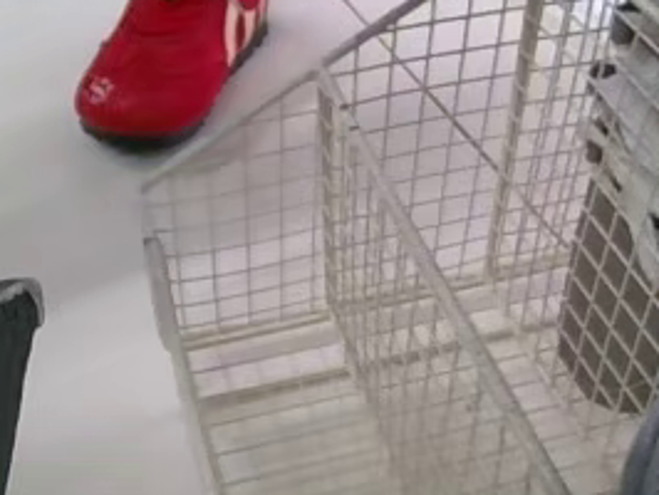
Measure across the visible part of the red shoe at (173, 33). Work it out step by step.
Real size ≈ 6.8 cm
Edges: (128, 6), (234, 69)
Apparent size = √((234 − 128)² + (69 − 6)²) = 123 px
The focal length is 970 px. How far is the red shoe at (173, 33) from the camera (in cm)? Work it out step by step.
Depth = focal length × real size / apparent size = 970 × 6.8 / 123 = 53.6 cm
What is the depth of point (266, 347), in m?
0.399
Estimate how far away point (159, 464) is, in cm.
36.2
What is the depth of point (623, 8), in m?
0.255
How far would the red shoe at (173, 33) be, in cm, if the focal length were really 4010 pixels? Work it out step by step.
Depth = focal length × real size / apparent size = 4010 × 6.8 / 123 = 221.7 cm
